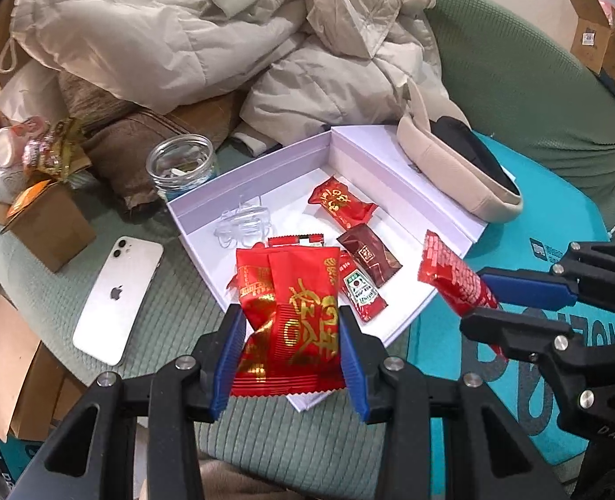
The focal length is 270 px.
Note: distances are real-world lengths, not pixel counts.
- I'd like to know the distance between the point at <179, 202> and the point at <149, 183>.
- Roughly 89 millimeters.
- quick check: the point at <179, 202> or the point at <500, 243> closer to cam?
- The closer one is the point at <179, 202>.
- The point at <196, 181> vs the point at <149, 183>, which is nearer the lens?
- That would be the point at <196, 181>.
